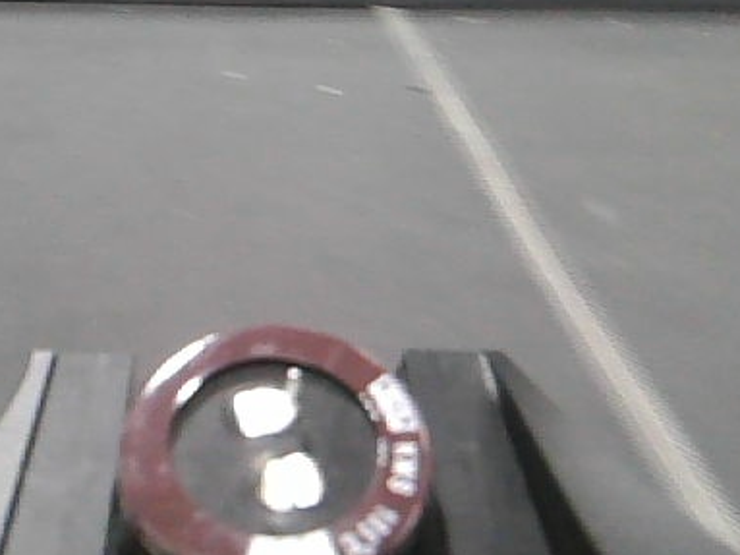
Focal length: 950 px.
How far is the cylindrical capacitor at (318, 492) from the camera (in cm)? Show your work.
Actual size ≈ 2.9 cm
Opposite edges: (120, 492), (427, 492)
Size in the image = 427 - 120 = 307 px
Distance = focal length * actual size / size in the image = 950 * 2.9 / 307 = 9.0 cm
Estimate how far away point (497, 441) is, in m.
0.101
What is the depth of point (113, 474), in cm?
9.2
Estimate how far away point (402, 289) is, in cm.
64.5
